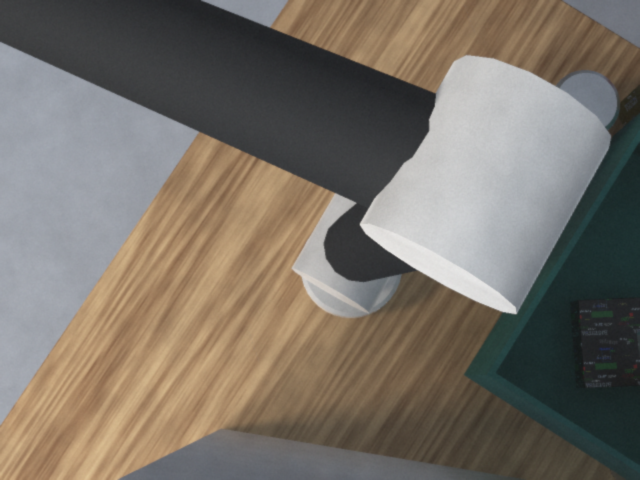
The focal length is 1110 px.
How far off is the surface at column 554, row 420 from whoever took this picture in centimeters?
99.2 cm.

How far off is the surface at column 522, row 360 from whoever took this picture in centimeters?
114.3 cm.

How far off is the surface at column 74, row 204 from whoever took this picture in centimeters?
179.4 cm.

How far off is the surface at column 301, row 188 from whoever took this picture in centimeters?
117.2 cm.

